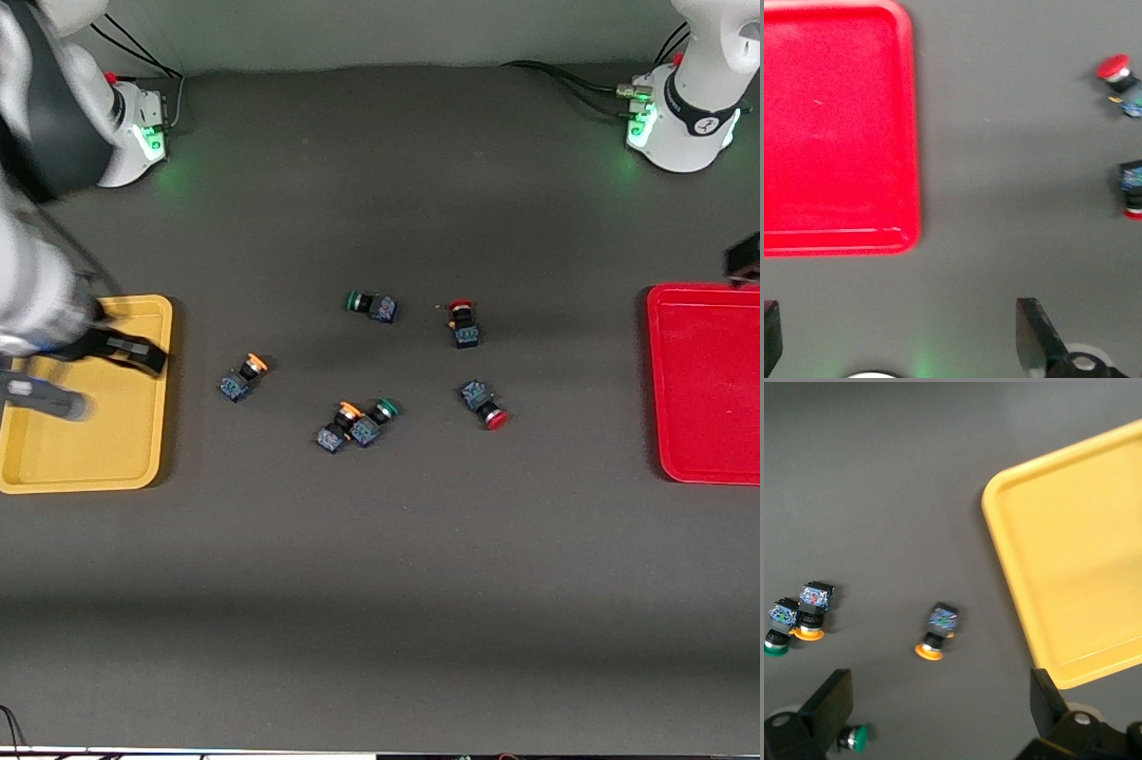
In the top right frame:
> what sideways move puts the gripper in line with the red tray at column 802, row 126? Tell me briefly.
Close to 0.152 metres left.
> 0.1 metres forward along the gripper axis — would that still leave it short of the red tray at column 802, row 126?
Yes.
